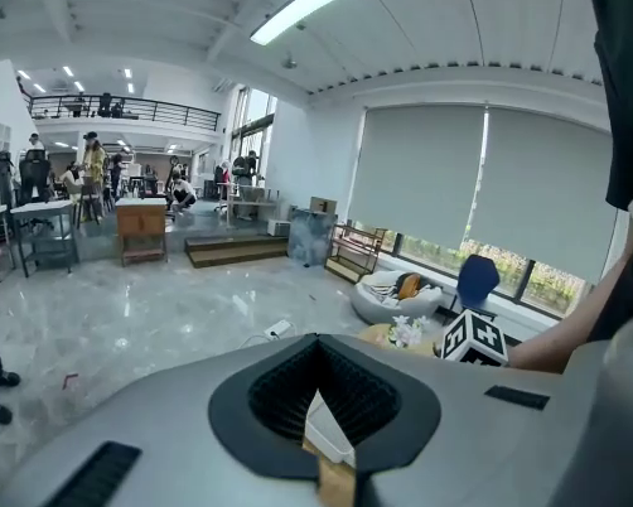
> Depth to the spot at pixel (362, 211), please. (in feet)
9.7 feet
> What's the depth of the spot at pixel (168, 148) in this frame, in feet?
20.6 feet
> Compute the depth of the spot at pixel (193, 125) in camera coordinates. (in feet)
18.6 feet
> Work out how far the spot at pixel (421, 145) is from the camera's viewpoint. (in feet)
7.0 feet
> Estimate the extra distance from the camera to the spot at pixel (353, 153) compared with the spot at pixel (434, 274). (in feet)
1.8 feet
> Can you estimate how far the spot at pixel (193, 125) is from the spot at pixel (434, 274), in feet?
28.9 feet
> Under 19 feet from the camera, the spot at pixel (380, 131)? Reply YES or NO.
YES
> How far is the spot at pixel (362, 211) to the spot at pixel (168, 148), in feet?
28.8 feet
